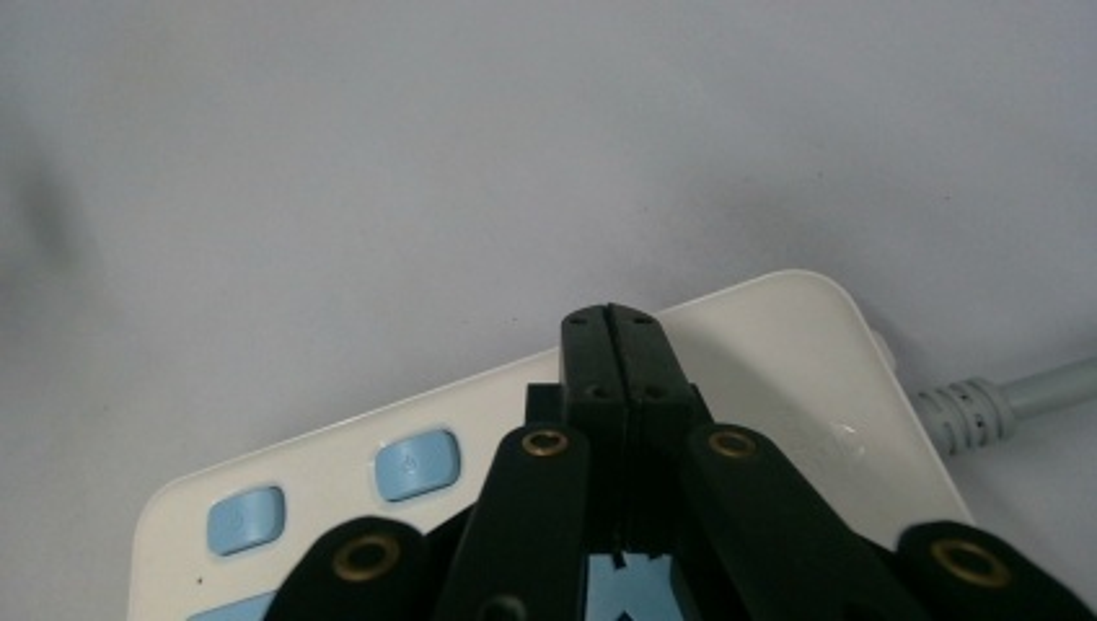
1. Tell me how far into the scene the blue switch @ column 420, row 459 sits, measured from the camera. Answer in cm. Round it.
11 centimetres, roughly.
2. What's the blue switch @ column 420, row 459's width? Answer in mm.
Maybe 11 millimetres.
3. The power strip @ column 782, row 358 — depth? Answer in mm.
101 millimetres.
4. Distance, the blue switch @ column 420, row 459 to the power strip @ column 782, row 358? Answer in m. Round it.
About 0.07 metres apart.
